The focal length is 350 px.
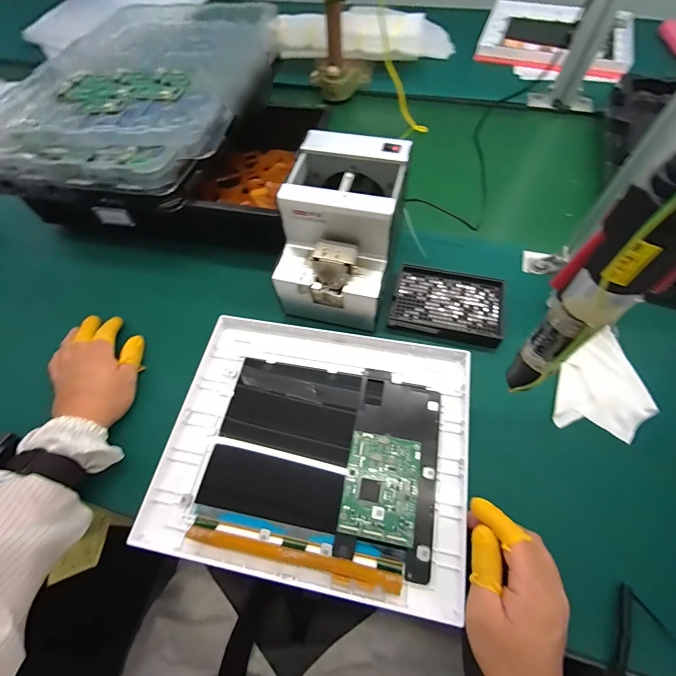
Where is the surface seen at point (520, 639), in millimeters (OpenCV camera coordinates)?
(131, 217, 252)

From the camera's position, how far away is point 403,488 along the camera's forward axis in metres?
0.339

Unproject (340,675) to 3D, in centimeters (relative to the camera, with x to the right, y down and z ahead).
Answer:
(0.3, 39.4, 40.9)

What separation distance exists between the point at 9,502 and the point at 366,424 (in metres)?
0.326

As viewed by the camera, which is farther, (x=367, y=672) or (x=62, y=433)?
(x=367, y=672)

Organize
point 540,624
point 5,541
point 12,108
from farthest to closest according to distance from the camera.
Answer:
point 12,108 → point 5,541 → point 540,624

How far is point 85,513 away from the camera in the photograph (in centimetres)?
35.2

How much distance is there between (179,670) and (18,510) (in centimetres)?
29.1

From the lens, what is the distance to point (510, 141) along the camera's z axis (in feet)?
2.438

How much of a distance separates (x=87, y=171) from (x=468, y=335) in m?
0.514

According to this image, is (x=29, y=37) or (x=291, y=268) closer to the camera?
(x=291, y=268)

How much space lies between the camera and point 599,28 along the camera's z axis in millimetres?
591

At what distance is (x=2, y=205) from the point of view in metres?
0.611

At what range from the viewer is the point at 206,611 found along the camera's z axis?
1.552 feet

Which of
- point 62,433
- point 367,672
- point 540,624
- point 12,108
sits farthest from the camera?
point 12,108

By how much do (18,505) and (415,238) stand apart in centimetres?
51.8

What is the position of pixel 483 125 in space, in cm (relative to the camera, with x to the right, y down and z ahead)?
(30.9, -45.2, 74.4)

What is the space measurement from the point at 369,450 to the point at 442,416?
89 millimetres

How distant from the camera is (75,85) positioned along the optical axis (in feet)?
1.758

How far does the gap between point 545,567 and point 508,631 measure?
0.177 ft

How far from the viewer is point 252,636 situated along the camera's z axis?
0.446 meters

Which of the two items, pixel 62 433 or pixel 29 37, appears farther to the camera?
pixel 29 37

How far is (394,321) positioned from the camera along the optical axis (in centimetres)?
43.4
